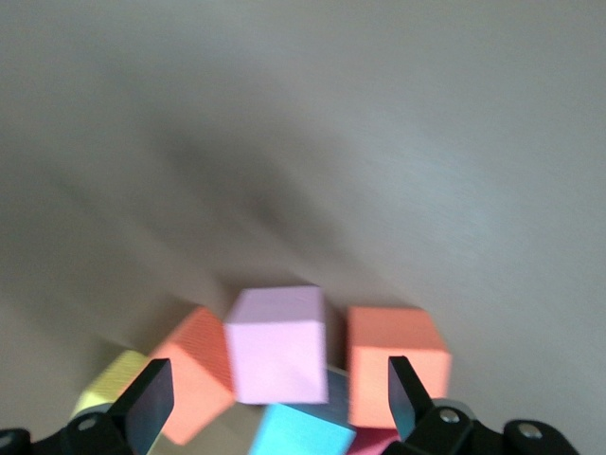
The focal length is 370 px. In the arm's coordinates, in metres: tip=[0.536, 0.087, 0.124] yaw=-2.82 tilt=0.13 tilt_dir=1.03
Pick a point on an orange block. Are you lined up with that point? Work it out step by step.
Orange block: at (194, 348)
Spot straight below the gripper: (305, 272)
Error right in the image ≈ -0.076 m
Error up in the image ≈ -0.044 m
Image right, in the arm's axes = (cos(yaw), sin(yaw)) = (cos(-2.82), sin(-2.82)) = (-0.949, -0.316)
Image up, in the arm's axes = (-sin(yaw), cos(yaw)) = (0.316, -0.949)
Move = error right × image right + error up × image up = -0.076 × (-0.949, -0.316) + (-0.044) × (0.316, -0.949) = (0.058, 0.066) m
New position = tip + move = (0.536, 0.087) + (0.058, 0.066) = (0.594, 0.153) m
Length of the move = √(0.058² + 0.066²) = 0.088 m
Lined up (within 0.02 m)? 0.088 ≥ 0.02, so no
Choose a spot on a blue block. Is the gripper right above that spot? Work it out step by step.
Blue block: at (291, 428)
Spot straight below the gripper: (305, 272)
Error right in the image ≈ -0.005 m
Error up in the image ≈ -0.095 m
Image right, in the arm's axes = (cos(yaw), sin(yaw)) = (cos(-2.82), sin(-2.82)) = (-0.949, -0.316)
Image up, in the arm's axes = (-sin(yaw), cos(yaw)) = (0.316, -0.949)
Move = error right × image right + error up × image up = -0.005 × (-0.949, -0.316) + (-0.095) × (0.316, -0.949) = (-0.025, 0.092) m
New position = tip + move = (0.536, 0.087) + (-0.025, 0.092) = (0.511, 0.179) m
Length of the move = √((-0.025)² + 0.092²) = 0.095 m
Lined up (within 0.02 m)? 0.095 ≥ 0.02, so no
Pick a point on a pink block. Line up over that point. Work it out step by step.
Pink block: at (371, 441)
Spot straight below the gripper: (305, 272)
Error right in the image ≈ 0.052 m
Error up in the image ≈ -0.122 m
Image right, in the arm's axes = (cos(yaw), sin(yaw)) = (cos(-2.82), sin(-2.82)) = (-0.949, -0.316)
Image up, in the arm's axes = (-sin(yaw), cos(yaw)) = (0.316, -0.949)
Move = error right × image right + error up × image up = 0.052 × (-0.949, -0.316) + (-0.122) × (0.316, -0.949) = (-0.088, 0.099) m
New position = tip + move = (0.536, 0.087) + (-0.088, 0.099) = (0.448, 0.186) m
Length of the move = √((-0.088)² + 0.099²) = 0.132 m
Already lined up (within 0.02 m)? 0.132 ≥ 0.02, so no
